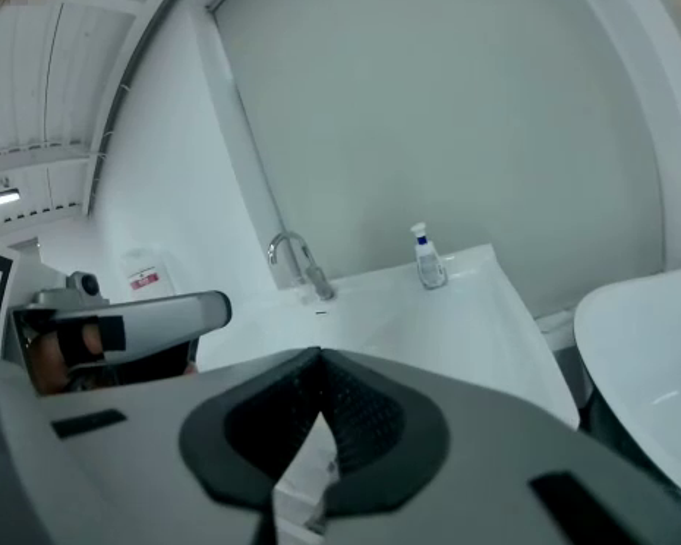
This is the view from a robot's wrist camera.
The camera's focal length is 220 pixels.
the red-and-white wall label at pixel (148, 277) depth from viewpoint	117 cm.
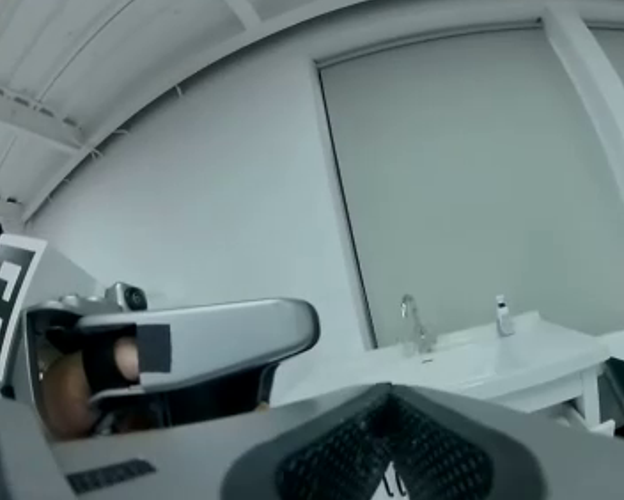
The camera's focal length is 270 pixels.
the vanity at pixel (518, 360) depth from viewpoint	53 cm.
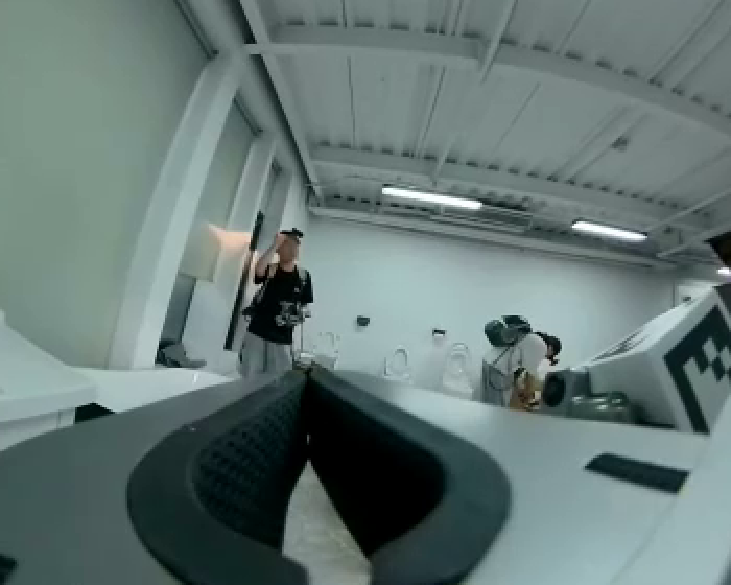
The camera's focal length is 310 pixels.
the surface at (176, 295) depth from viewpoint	207 cm.
